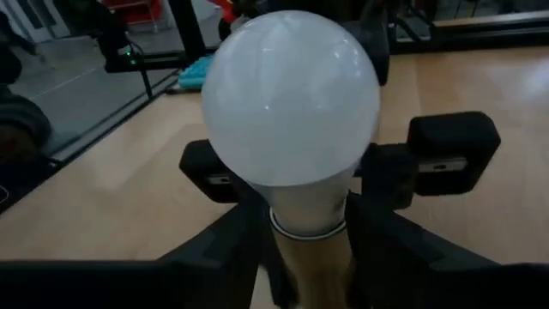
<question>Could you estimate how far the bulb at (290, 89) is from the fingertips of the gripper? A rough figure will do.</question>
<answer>~5 centimeters</answer>
